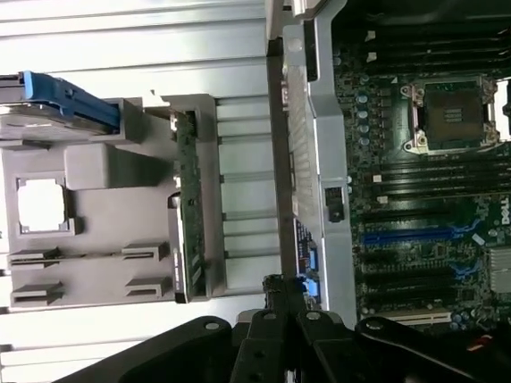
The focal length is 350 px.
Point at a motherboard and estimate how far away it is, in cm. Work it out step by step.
Position in the image: (446, 104)
Edge pixels: (441, 25), (456, 329)
Apparent span = √((456 - 441)² + (329 - 25)²) = 304 px
Actual span ≈ 30.4 cm
Distance = focal length × actual span / apparent span = 350 × 30.4 / 304 = 35.0 cm
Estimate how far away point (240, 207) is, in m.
0.364
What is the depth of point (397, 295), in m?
0.352
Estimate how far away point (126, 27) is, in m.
0.357
